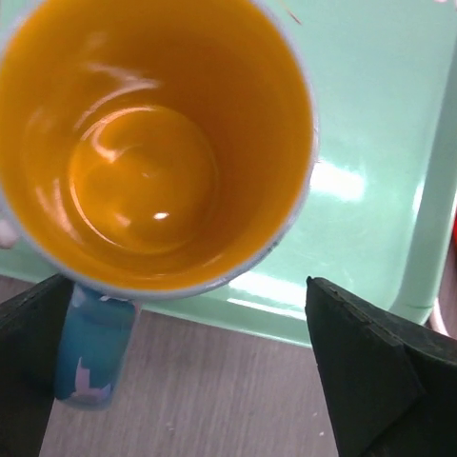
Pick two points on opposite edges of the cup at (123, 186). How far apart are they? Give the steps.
True span ≈ 7.9 cm
Edges: (13, 221), (316, 127)
Apparent span = sqrt((316 - 13)^2 + (221 - 127)^2) = 317 px
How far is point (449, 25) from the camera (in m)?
0.244
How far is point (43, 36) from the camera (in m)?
0.100
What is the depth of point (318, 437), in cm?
23.0
